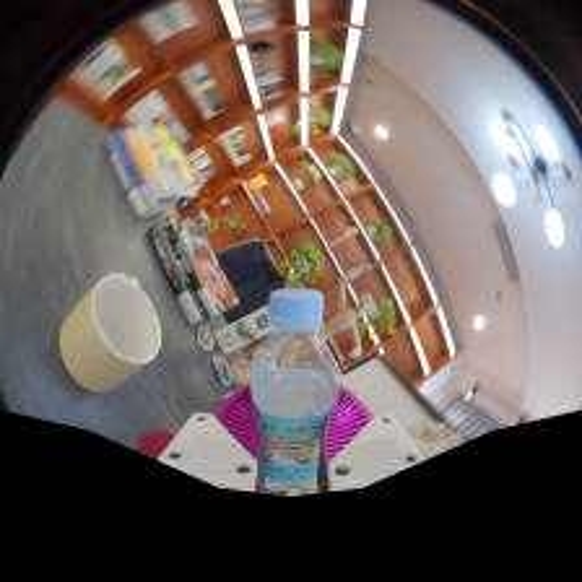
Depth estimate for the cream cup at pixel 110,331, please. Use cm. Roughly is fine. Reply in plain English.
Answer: 16 cm or so.
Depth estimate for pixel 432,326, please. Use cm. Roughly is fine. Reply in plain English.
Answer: 258 cm or so.
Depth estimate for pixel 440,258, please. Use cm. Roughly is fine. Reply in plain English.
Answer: 230 cm or so.
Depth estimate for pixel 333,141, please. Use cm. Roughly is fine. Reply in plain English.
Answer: 241 cm or so.
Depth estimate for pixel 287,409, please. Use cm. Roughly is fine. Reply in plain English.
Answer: 9 cm or so.
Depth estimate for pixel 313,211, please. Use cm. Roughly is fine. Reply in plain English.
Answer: 246 cm or so.
